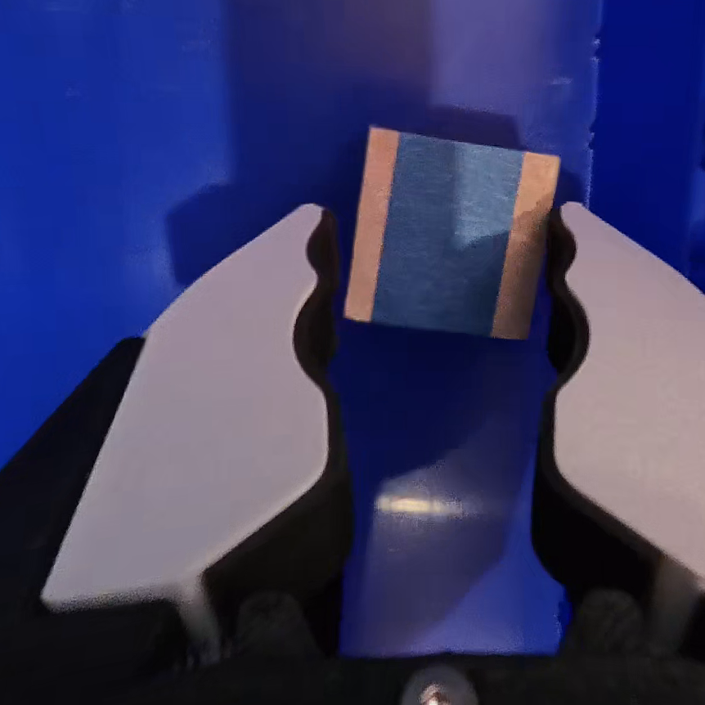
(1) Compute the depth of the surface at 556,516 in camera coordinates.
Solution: About 2.9 inches from the camera.
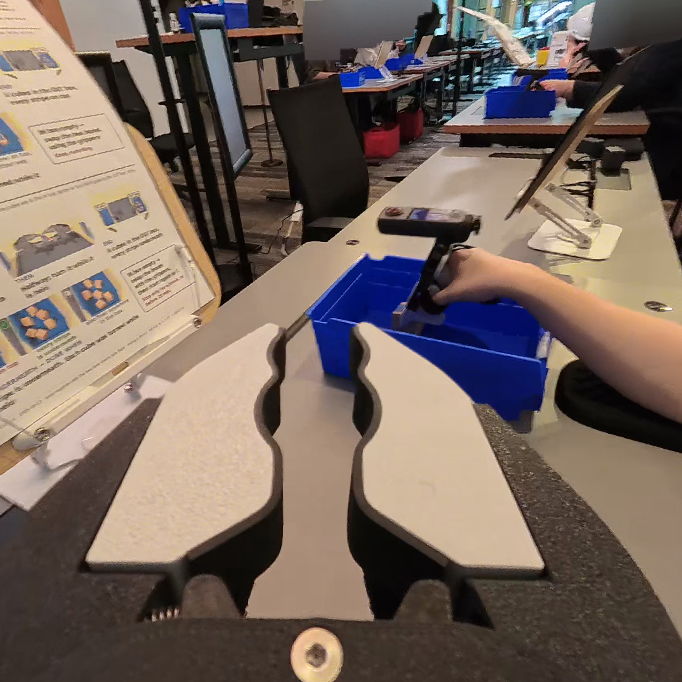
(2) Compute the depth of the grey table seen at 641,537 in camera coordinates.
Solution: About 15.9 inches from the camera.
